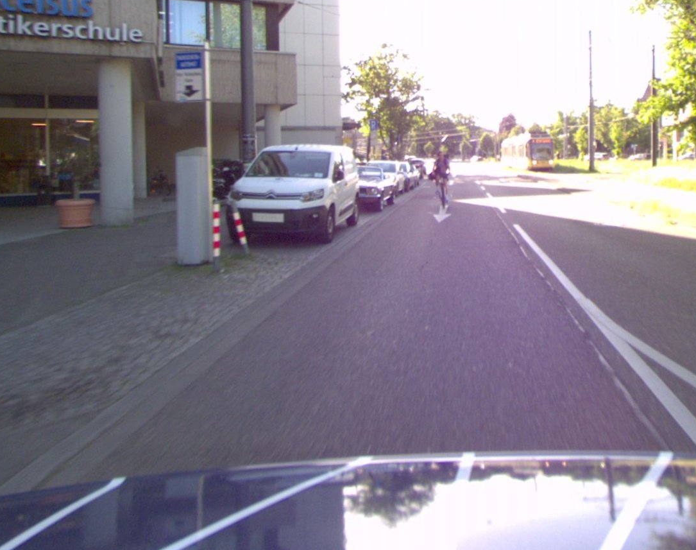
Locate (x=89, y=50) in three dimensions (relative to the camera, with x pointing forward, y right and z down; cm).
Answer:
(1229, -498, -453)

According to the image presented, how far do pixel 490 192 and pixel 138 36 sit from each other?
15294 mm

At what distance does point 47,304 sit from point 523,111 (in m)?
74.7

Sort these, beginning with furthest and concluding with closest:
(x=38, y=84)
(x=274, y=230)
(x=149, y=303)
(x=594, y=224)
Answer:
(x=38, y=84)
(x=594, y=224)
(x=274, y=230)
(x=149, y=303)

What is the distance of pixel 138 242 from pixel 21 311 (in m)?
4.66

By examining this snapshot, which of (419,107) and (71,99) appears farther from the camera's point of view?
(419,107)

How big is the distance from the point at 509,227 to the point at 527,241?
228cm

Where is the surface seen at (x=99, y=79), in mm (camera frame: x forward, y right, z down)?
(15283, -5903, -4887)

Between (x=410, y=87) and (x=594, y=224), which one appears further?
(x=410, y=87)

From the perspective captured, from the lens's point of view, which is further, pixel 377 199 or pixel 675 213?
pixel 377 199

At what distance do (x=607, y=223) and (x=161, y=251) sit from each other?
932 cm

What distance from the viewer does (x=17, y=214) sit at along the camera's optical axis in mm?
18281

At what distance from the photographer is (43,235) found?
43.7ft

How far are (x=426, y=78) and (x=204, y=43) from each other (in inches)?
1608

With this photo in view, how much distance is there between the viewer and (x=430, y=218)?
614 inches

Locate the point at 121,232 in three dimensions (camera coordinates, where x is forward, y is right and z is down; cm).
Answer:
(1349, -448, -103)

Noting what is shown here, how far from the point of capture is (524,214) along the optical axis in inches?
607

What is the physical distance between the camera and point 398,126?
59.7m

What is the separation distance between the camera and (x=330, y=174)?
1118 cm

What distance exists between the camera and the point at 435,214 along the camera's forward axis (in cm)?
1655

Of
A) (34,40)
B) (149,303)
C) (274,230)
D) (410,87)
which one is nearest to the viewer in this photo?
(149,303)

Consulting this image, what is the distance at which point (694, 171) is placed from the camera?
23.7m

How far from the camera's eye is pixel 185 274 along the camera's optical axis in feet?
29.3
